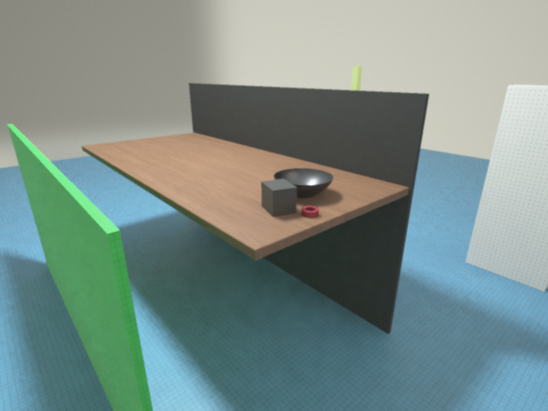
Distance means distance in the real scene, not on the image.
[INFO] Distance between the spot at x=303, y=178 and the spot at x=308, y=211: 29.1 cm
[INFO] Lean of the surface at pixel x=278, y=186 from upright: 89 deg
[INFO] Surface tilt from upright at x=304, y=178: 44 deg
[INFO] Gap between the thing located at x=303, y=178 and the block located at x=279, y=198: 0.9 cm
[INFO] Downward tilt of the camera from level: 21 deg
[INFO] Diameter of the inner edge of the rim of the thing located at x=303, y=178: 20.3 cm
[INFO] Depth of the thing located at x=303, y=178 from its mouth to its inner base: 6.4 cm
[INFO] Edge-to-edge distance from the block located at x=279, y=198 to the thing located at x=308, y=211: 1.6 cm
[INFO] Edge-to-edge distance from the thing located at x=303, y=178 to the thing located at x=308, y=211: 7.1 cm
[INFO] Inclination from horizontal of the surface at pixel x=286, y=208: 90 deg
